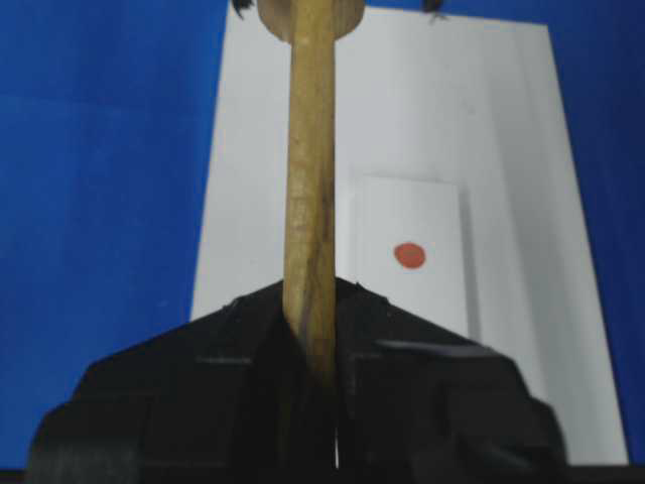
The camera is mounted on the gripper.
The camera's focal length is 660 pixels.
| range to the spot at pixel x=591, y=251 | 41 cm |
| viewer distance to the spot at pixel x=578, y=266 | 39 cm |
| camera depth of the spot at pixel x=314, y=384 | 12 cm |
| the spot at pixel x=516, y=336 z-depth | 37 cm |
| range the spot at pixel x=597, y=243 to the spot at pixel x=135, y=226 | 28 cm |
